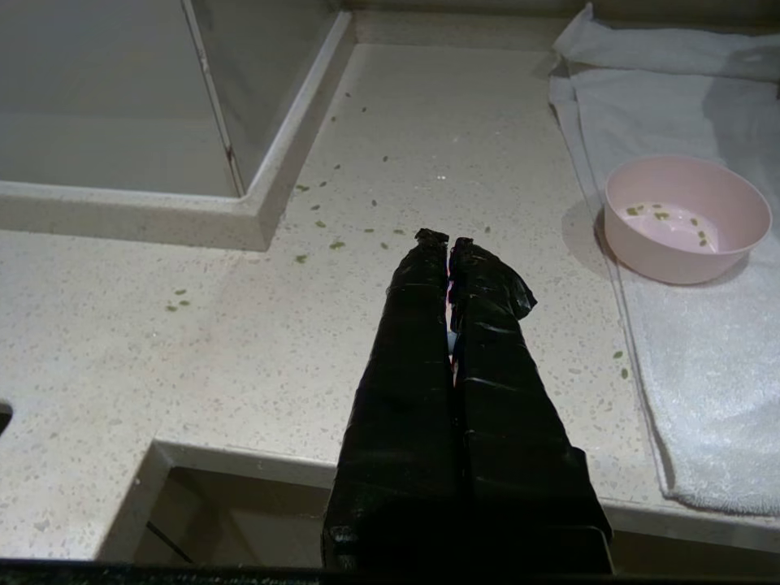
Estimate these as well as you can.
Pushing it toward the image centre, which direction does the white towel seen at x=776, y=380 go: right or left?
Left
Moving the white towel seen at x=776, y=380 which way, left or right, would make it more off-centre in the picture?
Right
